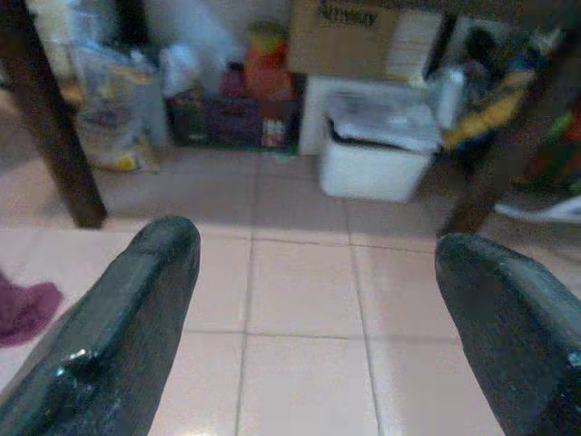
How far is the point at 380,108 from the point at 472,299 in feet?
3.449

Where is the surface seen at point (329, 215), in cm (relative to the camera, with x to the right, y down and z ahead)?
(10.4, -0.5, 110.8)

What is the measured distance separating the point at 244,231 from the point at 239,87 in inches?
18.27

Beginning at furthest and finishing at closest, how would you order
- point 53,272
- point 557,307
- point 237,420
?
point 53,272
point 237,420
point 557,307

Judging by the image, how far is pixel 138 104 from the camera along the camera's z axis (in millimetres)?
1027

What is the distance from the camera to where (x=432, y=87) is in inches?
45.11

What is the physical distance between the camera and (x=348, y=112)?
3.349ft

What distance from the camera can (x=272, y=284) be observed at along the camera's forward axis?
926 mm

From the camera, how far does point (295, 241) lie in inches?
40.41

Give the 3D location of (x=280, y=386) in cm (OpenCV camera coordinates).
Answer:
(-3.0, 35.3, 76.9)

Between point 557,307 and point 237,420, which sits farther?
point 237,420

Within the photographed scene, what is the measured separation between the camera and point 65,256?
913 mm

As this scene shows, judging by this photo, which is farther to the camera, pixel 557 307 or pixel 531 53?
pixel 531 53

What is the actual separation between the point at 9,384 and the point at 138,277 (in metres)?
0.023

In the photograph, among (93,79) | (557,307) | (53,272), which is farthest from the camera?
(93,79)

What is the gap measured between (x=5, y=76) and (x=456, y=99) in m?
1.101

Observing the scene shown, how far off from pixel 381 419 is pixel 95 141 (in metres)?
1.036

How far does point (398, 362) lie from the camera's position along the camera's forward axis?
0.832 meters

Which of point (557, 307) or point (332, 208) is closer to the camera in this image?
point (557, 307)

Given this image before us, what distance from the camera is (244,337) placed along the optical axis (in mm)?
831

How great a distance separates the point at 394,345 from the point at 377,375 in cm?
8.6

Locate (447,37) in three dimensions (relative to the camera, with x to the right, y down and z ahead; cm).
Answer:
(50.5, -59.4, 121.6)

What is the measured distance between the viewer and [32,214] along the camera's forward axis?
985 millimetres
